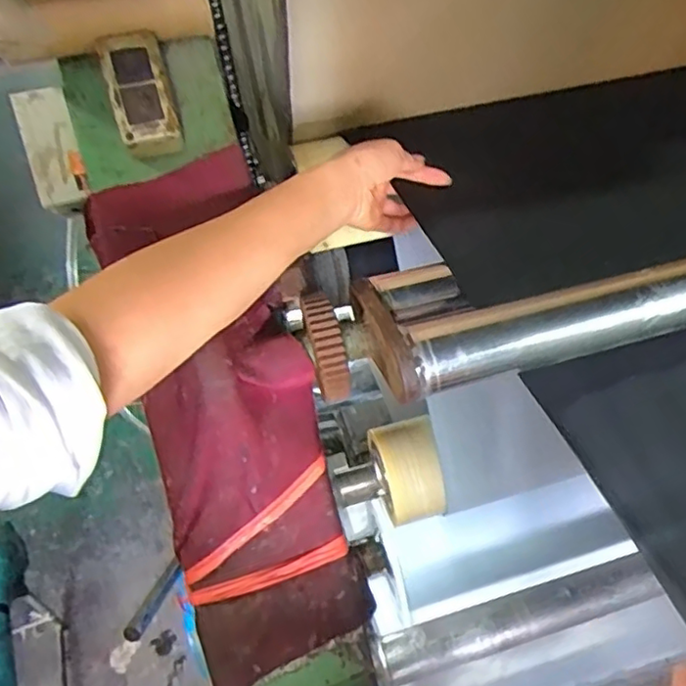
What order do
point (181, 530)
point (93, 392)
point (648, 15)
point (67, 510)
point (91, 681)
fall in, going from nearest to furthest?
point (93, 392), point (181, 530), point (648, 15), point (91, 681), point (67, 510)

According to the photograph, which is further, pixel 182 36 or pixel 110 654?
pixel 110 654

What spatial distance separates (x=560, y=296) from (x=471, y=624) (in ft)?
1.74

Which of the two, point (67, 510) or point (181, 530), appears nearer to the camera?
point (181, 530)

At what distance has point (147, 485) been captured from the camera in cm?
184.2

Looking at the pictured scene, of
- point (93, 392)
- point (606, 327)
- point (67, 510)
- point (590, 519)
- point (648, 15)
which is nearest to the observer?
point (93, 392)

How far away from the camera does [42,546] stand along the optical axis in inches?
66.98

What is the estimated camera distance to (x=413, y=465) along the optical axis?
2.738 ft

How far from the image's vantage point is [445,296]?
0.51 m

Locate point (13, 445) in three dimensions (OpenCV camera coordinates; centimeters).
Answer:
(-15.6, 4.9, 30.5)

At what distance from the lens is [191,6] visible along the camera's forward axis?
1.624 ft

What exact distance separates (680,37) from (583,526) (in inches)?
27.37

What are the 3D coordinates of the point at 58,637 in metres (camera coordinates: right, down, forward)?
(-0.650, 0.676, 1.448)

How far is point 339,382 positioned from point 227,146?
22.3 centimetres

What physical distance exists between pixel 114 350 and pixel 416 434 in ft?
1.77

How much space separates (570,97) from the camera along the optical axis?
84.8cm

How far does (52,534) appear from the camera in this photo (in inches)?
68.97

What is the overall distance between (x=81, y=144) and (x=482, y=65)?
487 millimetres

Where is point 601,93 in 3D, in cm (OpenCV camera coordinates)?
(35.6, -34.3, 84.7)

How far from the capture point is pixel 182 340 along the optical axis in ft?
1.36

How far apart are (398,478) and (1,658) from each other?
82.8 cm

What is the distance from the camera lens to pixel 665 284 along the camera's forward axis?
0.43 metres

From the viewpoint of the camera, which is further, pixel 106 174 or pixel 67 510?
pixel 67 510
